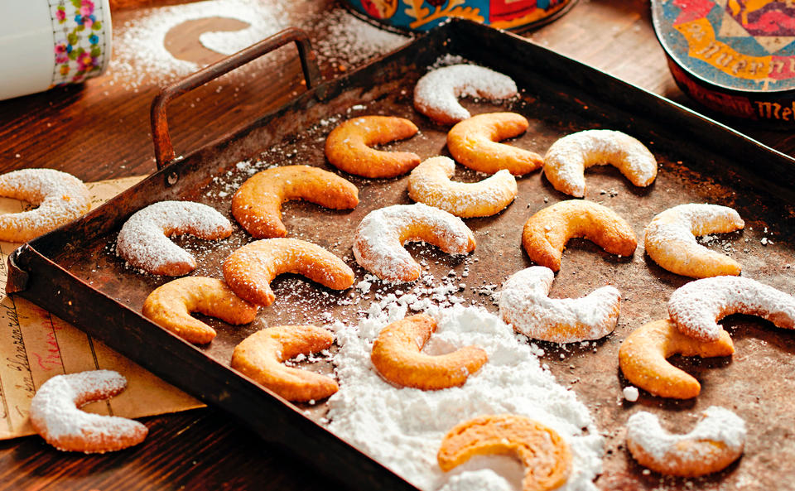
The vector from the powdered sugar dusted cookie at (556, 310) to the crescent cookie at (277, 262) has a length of 0.132 m.
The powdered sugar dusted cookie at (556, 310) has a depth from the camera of 0.536 m.
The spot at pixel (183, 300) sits 0.539 m from the camera.
